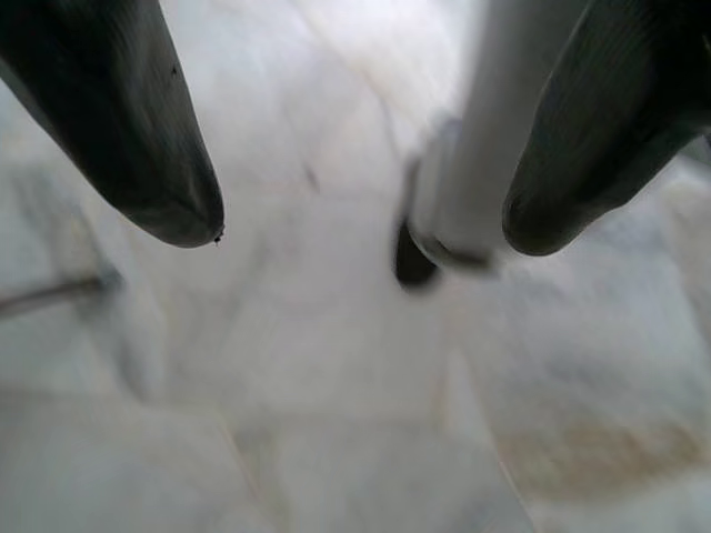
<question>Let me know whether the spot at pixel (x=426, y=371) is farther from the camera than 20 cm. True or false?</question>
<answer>true</answer>
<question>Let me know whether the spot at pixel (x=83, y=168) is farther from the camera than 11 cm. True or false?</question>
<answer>false</answer>
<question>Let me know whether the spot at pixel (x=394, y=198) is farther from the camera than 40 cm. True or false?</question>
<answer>true</answer>
